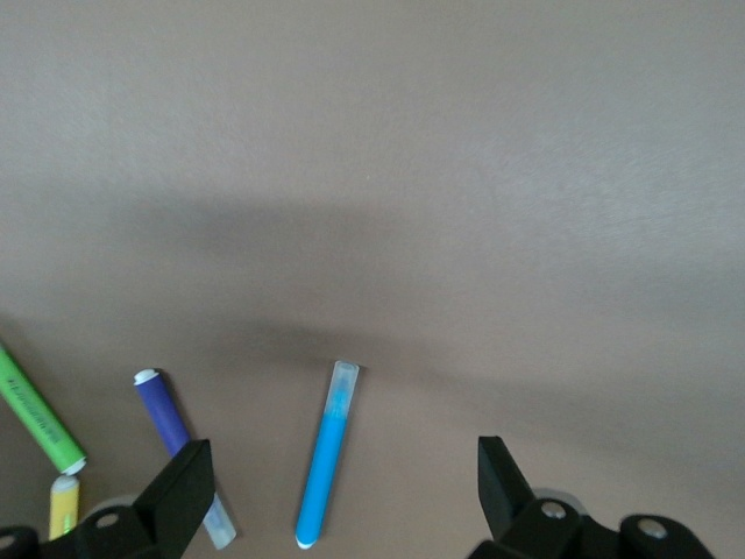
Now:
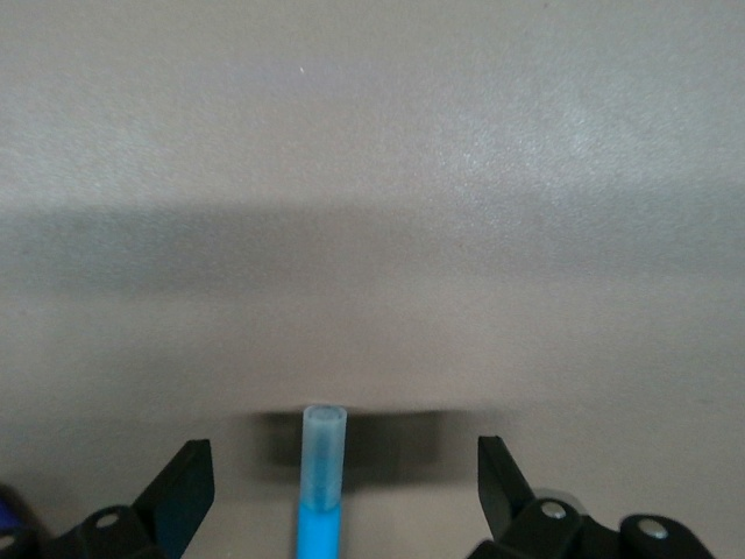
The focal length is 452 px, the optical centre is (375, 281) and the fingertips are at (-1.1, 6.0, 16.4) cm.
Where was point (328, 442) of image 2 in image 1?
[346, 381]
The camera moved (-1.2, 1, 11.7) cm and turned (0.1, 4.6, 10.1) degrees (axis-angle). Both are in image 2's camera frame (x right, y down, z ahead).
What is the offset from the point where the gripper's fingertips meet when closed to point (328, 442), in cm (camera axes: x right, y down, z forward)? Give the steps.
Same point in image 1: (346, 381)
Lens distortion: small
Corrected for the turn = (346, 381) rotated by (-0.1, -4.6, -10.1) degrees = (328, 389)
Disparity in y = 389 - 442 = -53 px
Pixels from centre = 389 - 281 = 108 px
Depth = (focal length * move down - pixels from centre * move ahead) / disparity = (452 * 1 - 108 * 11.7) / (-53) = (452 - 1263.6) / (-53) = -811.6 / (-53) = 15.3 cm
Right of the camera = (x - centre x) * depth / focal length = (328 - 375) * 15.3 / 452 = -1.6 cm
Down from the camera = (y - centre y) * depth / focal length = (442 - 281) * 15.3 / 452 = 5.4 cm
From the fingertips = (right, down, depth) - fingertips = (-1.6, 5.4, 15.3) - (-1.1, 6.0, 16.4) = (-0.5, -0.6, -1.1) cm
Between the fingers? yes
